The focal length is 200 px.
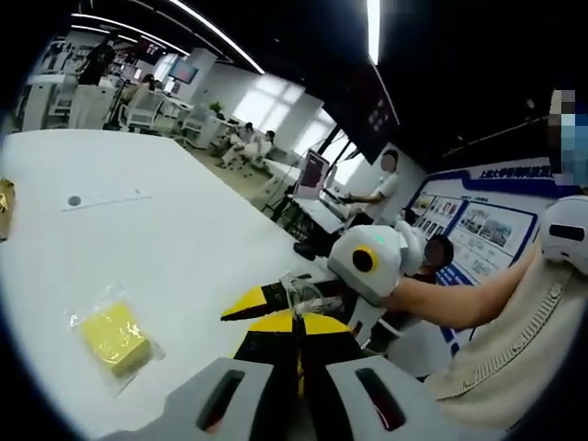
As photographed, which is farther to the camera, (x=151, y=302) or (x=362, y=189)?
(x=362, y=189)

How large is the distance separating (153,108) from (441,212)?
449.9 cm

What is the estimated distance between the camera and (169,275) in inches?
12.34

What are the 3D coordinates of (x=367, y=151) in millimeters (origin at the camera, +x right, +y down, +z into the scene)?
(397, -393, 1003)

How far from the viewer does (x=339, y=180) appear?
14.917 ft

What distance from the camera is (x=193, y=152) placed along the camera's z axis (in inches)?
127.65

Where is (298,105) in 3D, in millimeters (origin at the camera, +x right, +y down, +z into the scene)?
(10, -3030, 4477)

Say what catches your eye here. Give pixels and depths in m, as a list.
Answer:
- table [184,240]: 0.420 m

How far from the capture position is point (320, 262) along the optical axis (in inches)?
30.55

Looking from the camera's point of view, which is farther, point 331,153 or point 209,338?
point 331,153

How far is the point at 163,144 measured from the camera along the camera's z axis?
0.802m

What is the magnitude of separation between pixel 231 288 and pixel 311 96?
5262mm

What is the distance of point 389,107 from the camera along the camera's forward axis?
847 millimetres

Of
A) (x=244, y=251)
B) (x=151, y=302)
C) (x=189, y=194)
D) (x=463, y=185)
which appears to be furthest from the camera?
(x=463, y=185)

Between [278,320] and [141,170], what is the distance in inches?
28.30

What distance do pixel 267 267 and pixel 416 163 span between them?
476.6 centimetres

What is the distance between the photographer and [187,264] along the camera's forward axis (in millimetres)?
369

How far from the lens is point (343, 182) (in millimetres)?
4532
